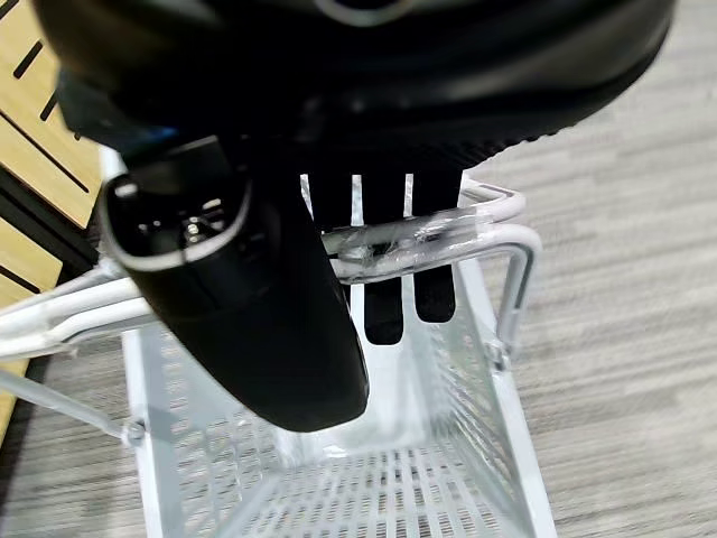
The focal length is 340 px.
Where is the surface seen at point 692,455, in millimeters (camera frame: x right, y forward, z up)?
(521, 513, -274)

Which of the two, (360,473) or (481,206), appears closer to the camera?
(481,206)

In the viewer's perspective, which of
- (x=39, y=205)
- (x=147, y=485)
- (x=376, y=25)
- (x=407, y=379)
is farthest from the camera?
(x=39, y=205)

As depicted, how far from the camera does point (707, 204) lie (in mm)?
743

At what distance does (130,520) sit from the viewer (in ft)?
1.91

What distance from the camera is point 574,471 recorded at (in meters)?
0.53

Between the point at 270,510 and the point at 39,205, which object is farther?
the point at 39,205

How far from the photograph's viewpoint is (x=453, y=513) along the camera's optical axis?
0.27 meters

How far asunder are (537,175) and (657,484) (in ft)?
2.25

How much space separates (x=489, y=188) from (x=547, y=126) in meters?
0.08

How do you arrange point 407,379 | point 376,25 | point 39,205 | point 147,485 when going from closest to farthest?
point 376,25 → point 147,485 → point 407,379 → point 39,205

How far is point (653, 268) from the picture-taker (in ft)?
2.25

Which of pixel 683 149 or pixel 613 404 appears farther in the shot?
pixel 683 149

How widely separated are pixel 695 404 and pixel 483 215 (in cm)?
71.3

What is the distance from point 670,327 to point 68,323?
0.85 m

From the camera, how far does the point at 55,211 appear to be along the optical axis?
2.717ft

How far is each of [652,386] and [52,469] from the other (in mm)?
1117

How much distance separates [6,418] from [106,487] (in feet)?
0.77

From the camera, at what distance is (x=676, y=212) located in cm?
74.5

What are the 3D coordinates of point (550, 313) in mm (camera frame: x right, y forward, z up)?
(383, 670, -67)

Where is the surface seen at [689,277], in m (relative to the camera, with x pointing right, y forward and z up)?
(0.656, 0.662, 0.003)

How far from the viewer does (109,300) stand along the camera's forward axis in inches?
4.78

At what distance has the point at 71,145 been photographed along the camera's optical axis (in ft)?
3.06
